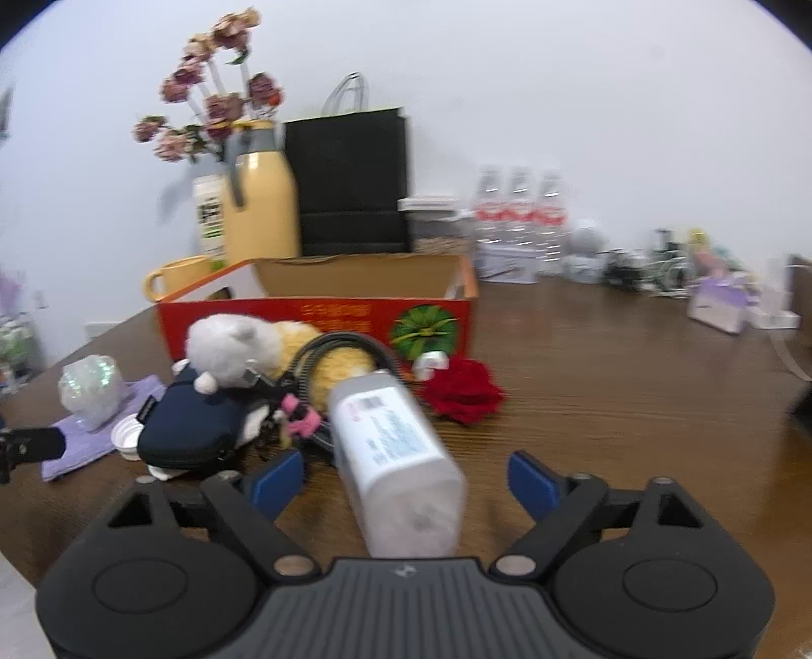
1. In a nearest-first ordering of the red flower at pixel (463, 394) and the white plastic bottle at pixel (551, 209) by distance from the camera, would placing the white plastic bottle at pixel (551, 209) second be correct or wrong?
Correct
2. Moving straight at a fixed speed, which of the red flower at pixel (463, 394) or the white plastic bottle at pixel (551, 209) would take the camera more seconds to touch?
The white plastic bottle
